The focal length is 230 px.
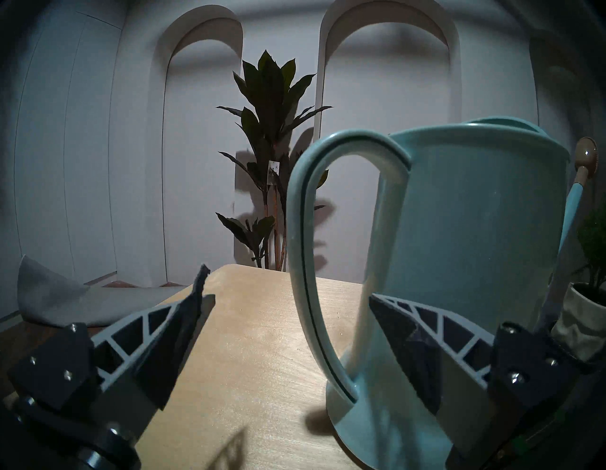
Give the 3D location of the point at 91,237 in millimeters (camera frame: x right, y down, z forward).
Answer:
(-1612, 32, 1564)

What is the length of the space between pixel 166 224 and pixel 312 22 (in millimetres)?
1813

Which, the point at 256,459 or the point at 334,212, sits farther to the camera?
the point at 334,212

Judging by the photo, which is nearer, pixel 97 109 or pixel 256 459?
pixel 256 459

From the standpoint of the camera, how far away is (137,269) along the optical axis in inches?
70.57

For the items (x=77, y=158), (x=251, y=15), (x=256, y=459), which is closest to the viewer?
(x=256, y=459)

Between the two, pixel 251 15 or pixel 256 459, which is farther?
pixel 251 15

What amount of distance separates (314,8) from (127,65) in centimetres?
149.4

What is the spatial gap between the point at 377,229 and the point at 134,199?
2057mm

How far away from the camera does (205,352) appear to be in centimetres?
23.0

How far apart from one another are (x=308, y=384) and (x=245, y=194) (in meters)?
1.39

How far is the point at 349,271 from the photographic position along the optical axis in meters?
1.60

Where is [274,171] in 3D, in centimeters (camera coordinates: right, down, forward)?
(-13.1, -34.1, 124.4)

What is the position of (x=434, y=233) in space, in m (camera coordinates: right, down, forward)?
(0.060, 0.000, 0.097)

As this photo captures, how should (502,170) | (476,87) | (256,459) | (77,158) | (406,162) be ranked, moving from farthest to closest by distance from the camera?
(77,158) > (476,87) > (256,459) > (406,162) > (502,170)

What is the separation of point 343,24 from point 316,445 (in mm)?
1956

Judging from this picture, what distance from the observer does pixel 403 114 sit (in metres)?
1.34

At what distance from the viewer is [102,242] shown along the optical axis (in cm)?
166.5

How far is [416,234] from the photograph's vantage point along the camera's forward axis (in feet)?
0.34

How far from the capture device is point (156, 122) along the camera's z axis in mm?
1650

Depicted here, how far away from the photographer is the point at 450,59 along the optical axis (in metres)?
1.18

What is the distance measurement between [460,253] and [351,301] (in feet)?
0.93

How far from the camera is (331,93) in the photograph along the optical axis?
1.43 metres
